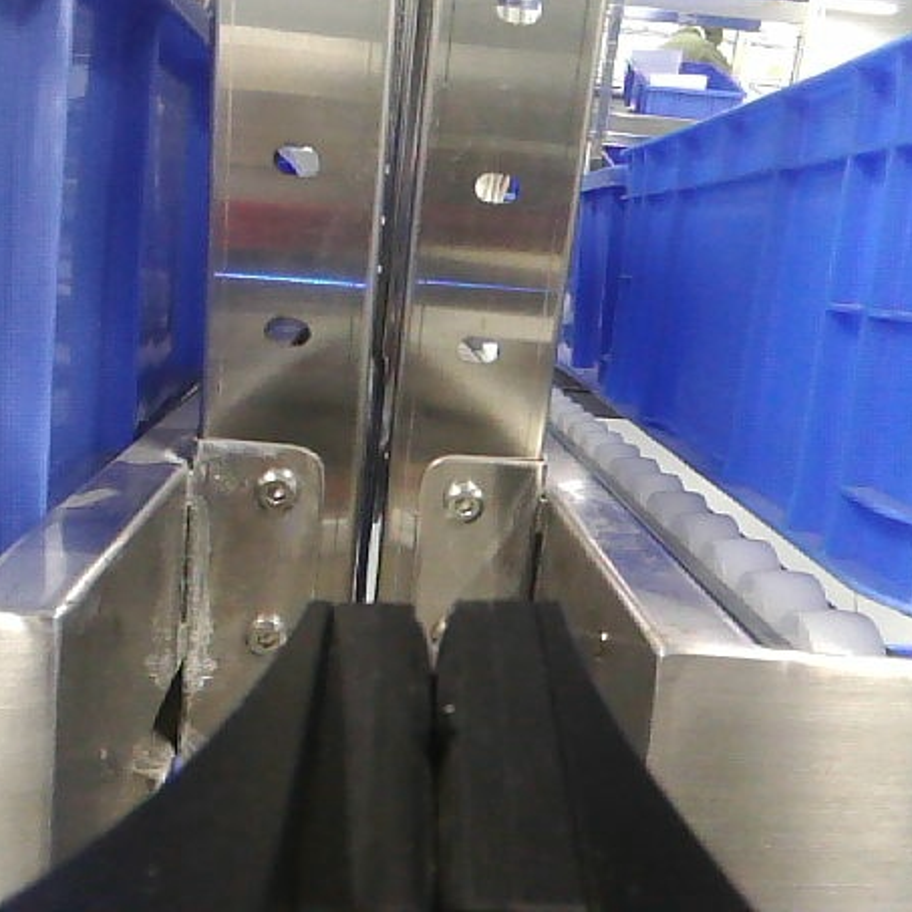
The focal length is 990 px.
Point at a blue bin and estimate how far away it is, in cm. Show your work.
Position in the image: (848, 329)
Edges: (843, 67), (843, 574)
Size in the image = 574 - 67 = 507 px
Actual size ≈ 15.5 cm
Distance from the camera = focal length · actual size / size in the image = 990 · 15.5 / 507 = 30.3 cm
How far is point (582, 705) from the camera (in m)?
0.087
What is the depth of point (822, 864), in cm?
19.8
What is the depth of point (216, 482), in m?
0.287
